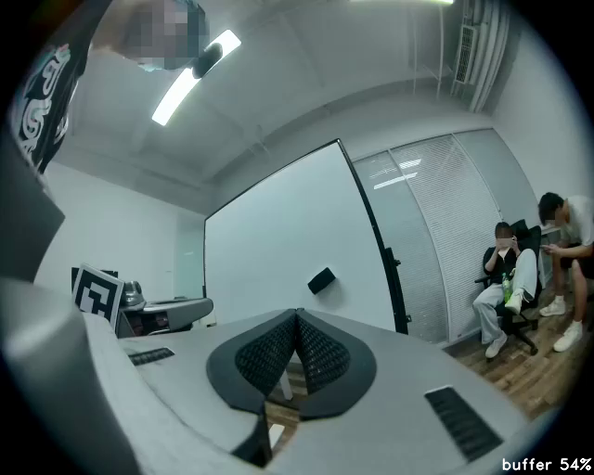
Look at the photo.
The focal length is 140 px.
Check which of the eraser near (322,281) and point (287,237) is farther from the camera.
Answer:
Of the eraser near (322,281) and point (287,237), the more remote from the camera is point (287,237).
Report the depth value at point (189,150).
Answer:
From the viewpoint of this photo, point (189,150) is 1.85 m away.
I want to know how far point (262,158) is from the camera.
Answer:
From the viewpoint of this photo, point (262,158) is 2.39 m away.
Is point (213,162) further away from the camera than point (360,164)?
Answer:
Yes.
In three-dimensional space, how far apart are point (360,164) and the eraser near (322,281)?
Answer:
From point (360,164) to the eraser near (322,281) it is 1.78 m.
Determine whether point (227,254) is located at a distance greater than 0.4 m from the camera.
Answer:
Yes.
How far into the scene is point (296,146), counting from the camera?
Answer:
The camera sees point (296,146) at a depth of 2.11 m.
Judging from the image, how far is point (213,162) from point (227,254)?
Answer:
Going straight from point (213,162) to point (227,254) covers 2.37 m.
